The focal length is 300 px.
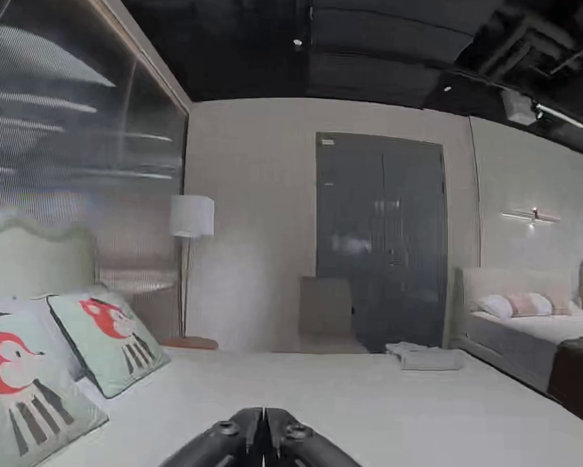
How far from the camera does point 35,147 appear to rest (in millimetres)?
965

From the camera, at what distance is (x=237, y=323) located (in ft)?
9.237

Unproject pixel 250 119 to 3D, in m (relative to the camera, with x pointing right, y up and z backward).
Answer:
(-0.420, 1.244, -3.076)

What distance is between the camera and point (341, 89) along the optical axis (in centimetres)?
295.2

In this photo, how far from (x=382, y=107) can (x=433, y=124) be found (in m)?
0.626

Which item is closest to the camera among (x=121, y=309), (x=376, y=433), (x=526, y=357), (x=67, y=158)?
(x=376, y=433)

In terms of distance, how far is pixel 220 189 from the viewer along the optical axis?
2.985m

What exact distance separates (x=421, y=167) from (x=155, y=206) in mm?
2683

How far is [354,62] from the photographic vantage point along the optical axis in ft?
8.097

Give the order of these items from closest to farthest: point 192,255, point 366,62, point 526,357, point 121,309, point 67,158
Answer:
point 121,309
point 67,158
point 526,357
point 366,62
point 192,255

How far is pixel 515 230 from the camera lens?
9.613 feet

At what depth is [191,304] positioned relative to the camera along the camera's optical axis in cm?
282.7

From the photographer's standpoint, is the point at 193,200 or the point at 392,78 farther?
the point at 392,78

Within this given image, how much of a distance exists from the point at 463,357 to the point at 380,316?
1.706m

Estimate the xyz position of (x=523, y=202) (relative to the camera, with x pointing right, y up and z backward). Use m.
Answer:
(2.859, 0.516, -2.966)

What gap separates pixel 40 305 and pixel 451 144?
148.93 inches

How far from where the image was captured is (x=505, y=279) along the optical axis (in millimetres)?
2692

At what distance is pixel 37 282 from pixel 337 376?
127.3 centimetres

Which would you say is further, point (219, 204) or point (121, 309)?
point (219, 204)

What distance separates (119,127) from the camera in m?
1.741

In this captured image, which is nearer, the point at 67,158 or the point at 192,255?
the point at 67,158

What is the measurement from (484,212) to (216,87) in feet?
10.956

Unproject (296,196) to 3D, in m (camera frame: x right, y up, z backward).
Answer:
(0.051, 0.377, -2.982)
